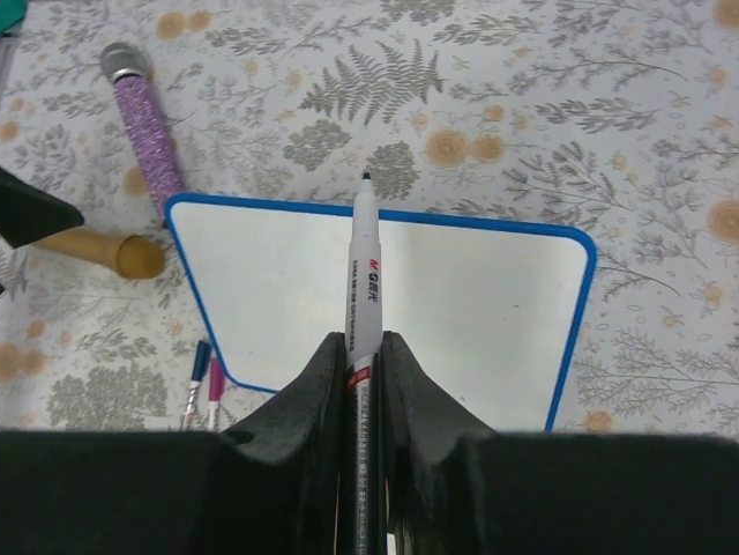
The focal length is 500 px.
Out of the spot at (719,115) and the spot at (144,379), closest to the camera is the spot at (719,115).
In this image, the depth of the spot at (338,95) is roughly 0.54 m.
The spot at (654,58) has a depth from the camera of 0.47 m.
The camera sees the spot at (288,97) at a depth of 0.56 m.
